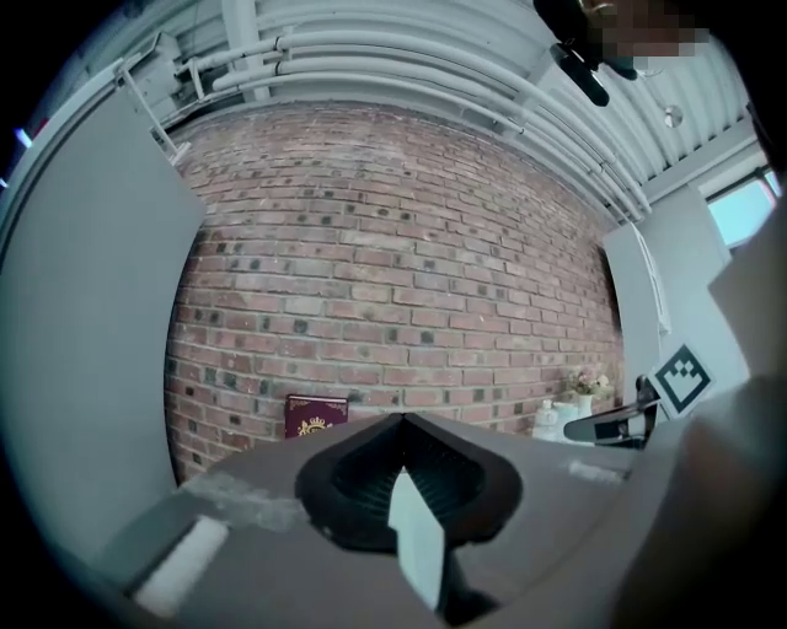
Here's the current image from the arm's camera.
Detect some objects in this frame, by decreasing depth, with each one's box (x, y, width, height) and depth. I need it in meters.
- clear plastic bottle: [532, 399, 26, 42]; 0.447 m
- maroon book: [284, 394, 64, 45]; 0.391 m

